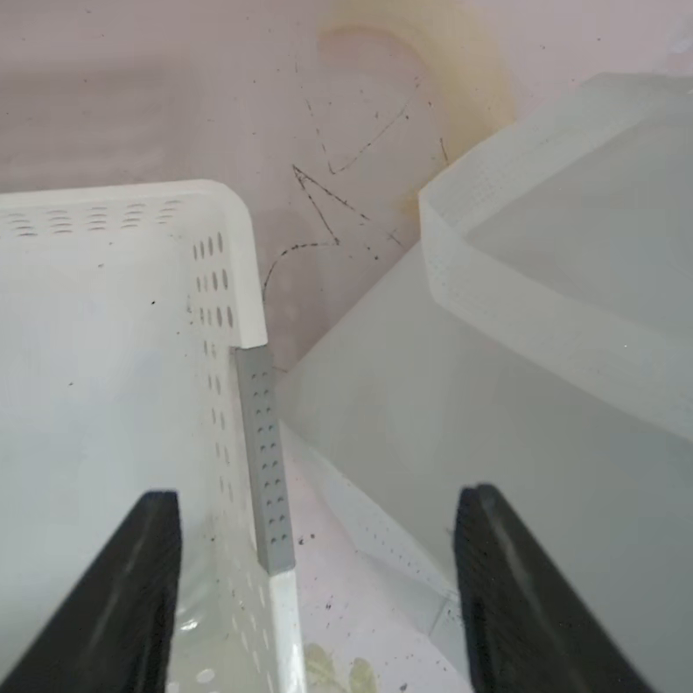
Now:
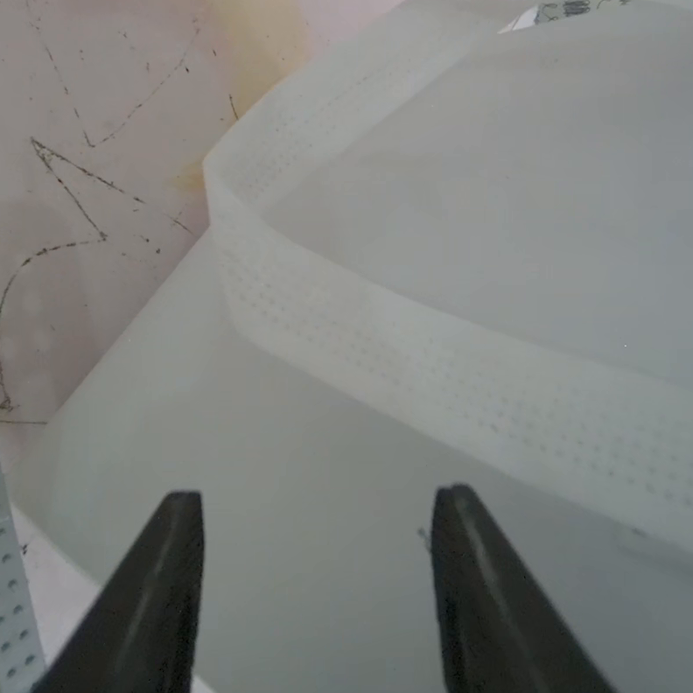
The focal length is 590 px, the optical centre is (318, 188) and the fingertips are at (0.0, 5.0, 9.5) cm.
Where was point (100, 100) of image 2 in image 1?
[340, 139]
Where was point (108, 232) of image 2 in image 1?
[340, 238]
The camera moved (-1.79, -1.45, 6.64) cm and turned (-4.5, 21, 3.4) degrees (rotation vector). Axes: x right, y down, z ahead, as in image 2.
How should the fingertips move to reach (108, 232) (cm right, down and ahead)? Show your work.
Match in image 1: (340, 238)
Lens distortion: small
Without the rotation = (340, 238) rotated by (4.5, -21, -3.4) degrees = (119, 198)
Disparity in y = 198 - 232 = -34 px
Pixels from centre = 198 - 188 = 10 px
Depth = (focal length × move down - pixels from centre × move ahead) / disparity = (590 × (-1.45) - 10 × 6.64) / (-34) = (-855.5 - 66.4) / (-34) = -921.9 / (-34) = 27.1 cm
Right of the camera = (x - centre x) × depth / focal length = (108 - 318) × 27.1 / 590 = -9.6 cm
Down from the camera = (y - centre y) × depth / focal length = (232 - 188) × 27.1 / 590 = 2.0 cm
From the fingertips = (right, down, depth) - fingertips = (-9.6, 2.0, 27.1) - (0.0, 5.0, 9.5) = (-9.6, -3.0, 17.6) cm
If I closed now, would that point be between the fingertips? no
